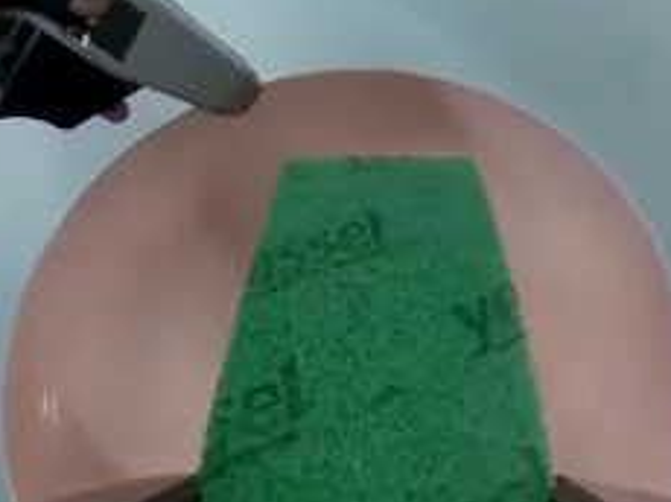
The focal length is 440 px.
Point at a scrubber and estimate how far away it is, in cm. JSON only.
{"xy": [377, 418], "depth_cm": 10.2}
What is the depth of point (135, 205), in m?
0.181
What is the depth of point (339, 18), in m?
0.318
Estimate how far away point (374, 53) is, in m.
0.291
